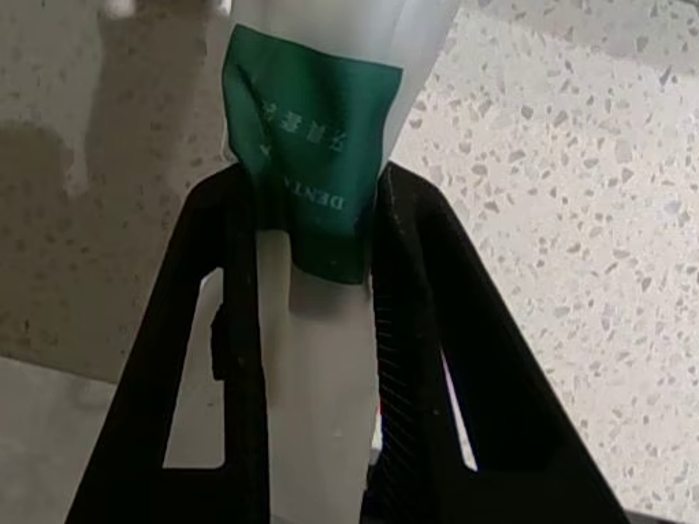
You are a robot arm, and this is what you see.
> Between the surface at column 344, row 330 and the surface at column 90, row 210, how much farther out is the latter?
12.5 cm
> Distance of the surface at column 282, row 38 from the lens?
11.8 cm
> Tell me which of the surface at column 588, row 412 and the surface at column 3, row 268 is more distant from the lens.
The surface at column 588, row 412
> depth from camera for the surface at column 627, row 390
30.6 cm
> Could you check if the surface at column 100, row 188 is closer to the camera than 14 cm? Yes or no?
No
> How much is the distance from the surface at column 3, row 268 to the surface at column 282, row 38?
17.0 cm
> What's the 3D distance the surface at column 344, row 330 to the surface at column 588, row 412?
19.8 cm
